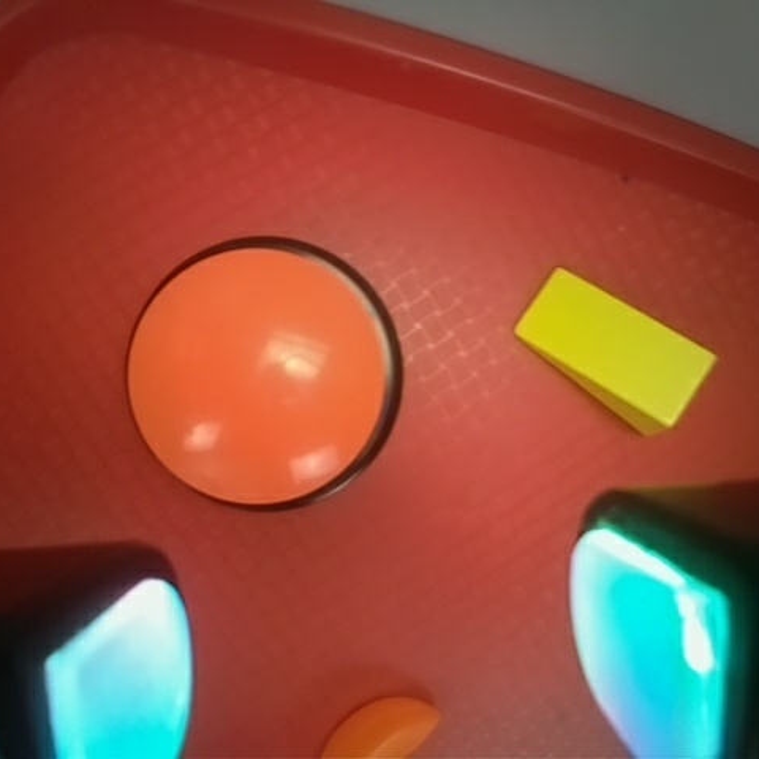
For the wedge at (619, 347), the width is 3.3 cm.
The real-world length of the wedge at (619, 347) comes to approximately 6.3 cm.
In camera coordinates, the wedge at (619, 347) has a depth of 17.8 cm.
